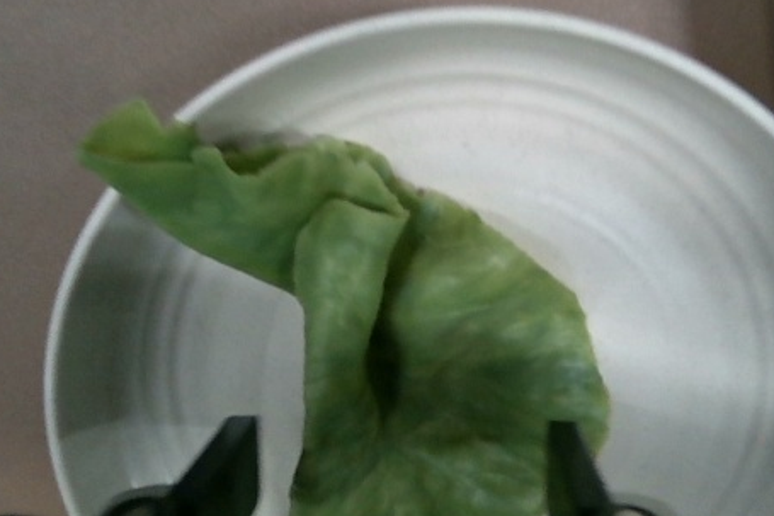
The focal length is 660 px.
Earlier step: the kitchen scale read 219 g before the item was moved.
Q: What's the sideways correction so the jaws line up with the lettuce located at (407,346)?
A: right 0.002 m
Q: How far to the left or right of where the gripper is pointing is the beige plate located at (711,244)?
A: right 0.072 m
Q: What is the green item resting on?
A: A round, whitish plate.
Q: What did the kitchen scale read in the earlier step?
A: The kitchen scale read 219 g.
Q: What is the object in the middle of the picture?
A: It is a green, folded leaf that looks like lettuce or cabbage.
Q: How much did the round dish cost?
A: Can't tell from the photo.
